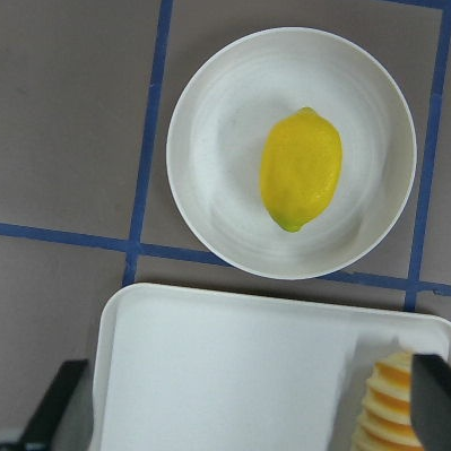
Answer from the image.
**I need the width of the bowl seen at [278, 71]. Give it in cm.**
19.9 centimeters

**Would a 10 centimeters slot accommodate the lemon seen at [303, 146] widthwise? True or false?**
True

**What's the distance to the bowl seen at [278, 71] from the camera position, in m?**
0.434 meters

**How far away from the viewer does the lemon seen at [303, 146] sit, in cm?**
38.4 centimeters

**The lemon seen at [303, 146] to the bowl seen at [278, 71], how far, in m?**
0.083 meters

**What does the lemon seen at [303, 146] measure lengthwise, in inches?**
3.7 inches

